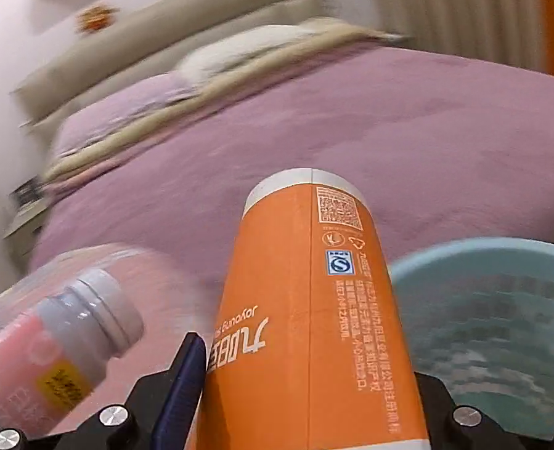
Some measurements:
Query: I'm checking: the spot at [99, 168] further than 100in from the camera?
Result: No.
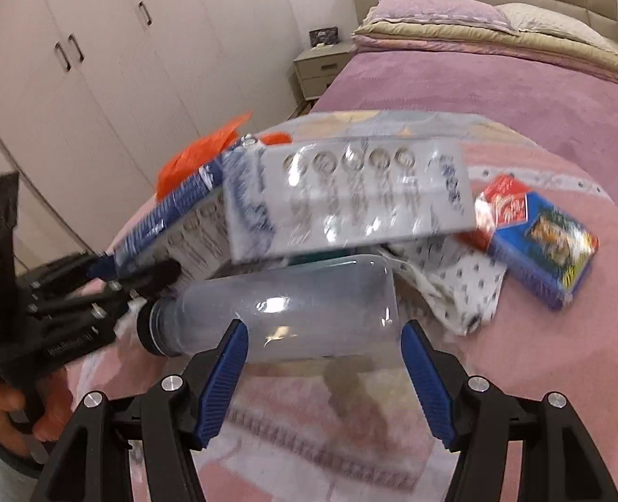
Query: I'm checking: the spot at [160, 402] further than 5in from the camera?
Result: No.
